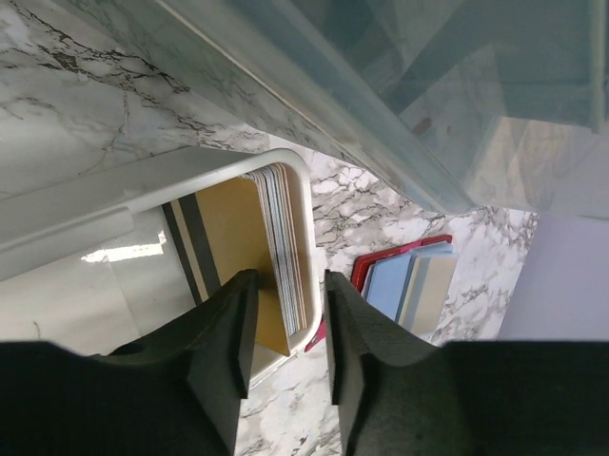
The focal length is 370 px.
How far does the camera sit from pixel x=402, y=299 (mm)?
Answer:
Estimated at 353 mm.
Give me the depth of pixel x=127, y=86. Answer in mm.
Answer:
It's roughly 149 mm from the lens.
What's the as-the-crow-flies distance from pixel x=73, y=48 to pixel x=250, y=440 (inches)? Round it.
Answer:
roughly 11 in
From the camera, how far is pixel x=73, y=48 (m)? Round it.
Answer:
0.13 m or so.
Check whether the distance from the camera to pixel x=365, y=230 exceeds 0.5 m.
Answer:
No.
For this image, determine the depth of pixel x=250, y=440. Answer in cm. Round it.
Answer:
Pixel x=250, y=440 sits about 28 cm away.
